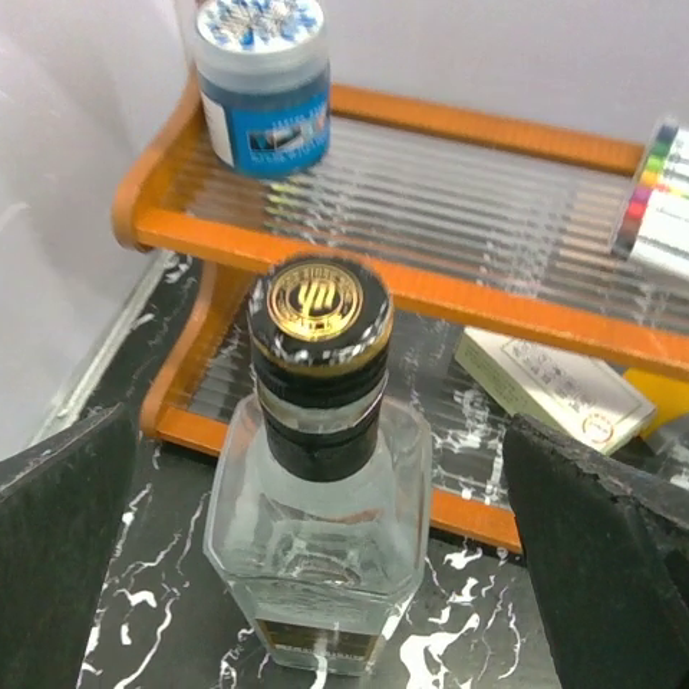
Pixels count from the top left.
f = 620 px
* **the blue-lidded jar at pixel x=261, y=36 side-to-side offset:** left: 2.6 cm
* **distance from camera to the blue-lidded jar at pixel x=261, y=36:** 27.5 cm
